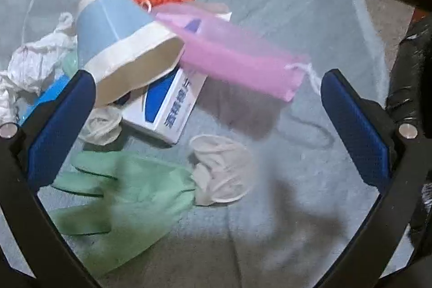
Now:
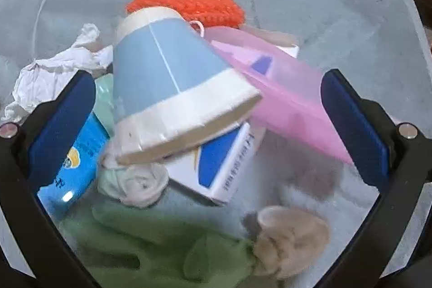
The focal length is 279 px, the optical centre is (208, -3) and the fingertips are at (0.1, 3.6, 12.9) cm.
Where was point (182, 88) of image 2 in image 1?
[121, 37]
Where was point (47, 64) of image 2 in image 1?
[34, 46]
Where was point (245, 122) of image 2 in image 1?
[178, 67]
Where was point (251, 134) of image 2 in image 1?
[186, 79]
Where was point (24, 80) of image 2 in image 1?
[16, 61]
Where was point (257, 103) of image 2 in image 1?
[183, 49]
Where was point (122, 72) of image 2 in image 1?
[81, 34]
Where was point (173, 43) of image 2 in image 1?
[116, 8]
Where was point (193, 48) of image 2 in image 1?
[131, 11]
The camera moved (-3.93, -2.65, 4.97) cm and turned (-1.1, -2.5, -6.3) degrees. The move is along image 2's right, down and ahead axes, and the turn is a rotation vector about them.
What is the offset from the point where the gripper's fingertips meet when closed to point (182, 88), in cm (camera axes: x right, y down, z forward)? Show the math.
Match in image 1: (121, 37)
Lens distortion: small
Corrected for the turn = (121, 37) rotated by (1.1, 2.5, 6.3) degrees = (131, 22)
Disparity in y = 22 − 88 = -66 px
Pixels from centre = 22 − (-3) = 25 px
Depth = (focal length × move down − pixels from centre × move ahead) / disparity = (279 × (-2.65) − 25 × 4.97) / (-66) = (-739.35 − 124.25) / (-66) = -863.6 / (-66) = 13.1 cm
Right of the camera ≈ -1.3 cm
Down from the camera ≈ 4.5 cm
Offset = (right, down, depth) − fingertips = (-1.3, 4.5, 13.1) − (0.1, 3.6, 12.9) = (-1.4, 0.9, 0.2) cm
Between the fingers? yes
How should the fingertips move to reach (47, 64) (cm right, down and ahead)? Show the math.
Match in image 1: (34, 46)
Lens distortion: large, but it has little effect on this depth
Corrected for the turn = (34, 46) rotated by (1.1, 2.5, 6.3) degrees = (47, 21)
Disparity in y = 21 − 64 = -43 px
Pixels from centre = 21 − (-3) = 24 px
Depth = (focal length × move down − pixels from centre × move ahead) / disparity = (279 × (-2.65) − 24 × 4.97) / (-43) = (-739.35 − 119.28) / (-43) = -858.63 / (-43) = 20.0 cm
Right of the camera ≈ -13.5 cm
Down from the camera ≈ 5.6 cm
Offset = (right, down, depth) − fingertips = (-13.5, 5.6, 20.0) − (0.1, 3.6, 12.9) = (-13.6, 2.0, 7.1) cm
Between the fingers? no
